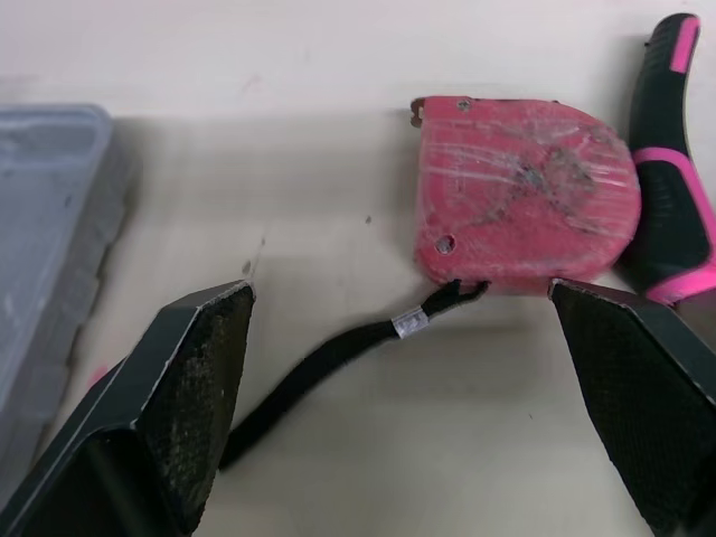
(1) Estimate the distance from the camera to point [83, 278]. Give it in cm.
Solution: Roughly 11.9 cm
(2) What is the distance between the camera and the tape measure at [526, 190] in cm?
Solution: Roughly 11.2 cm
(3) Let me check the distance from point [388, 332] to the tape measure at [526, 190]. Give it in cm.
Solution: Roughly 5.1 cm
(4) Which one is closer to the lens, point [31, 149] or point [535, 109], in this image?
Solution: Point [535, 109]
(5) what depth is point [609, 170] at
Give it in cm.
Solution: Roughly 11.2 cm
(6) How far from the camera would you say point [501, 261] is in cm?
Solution: Roughly 10.4 cm
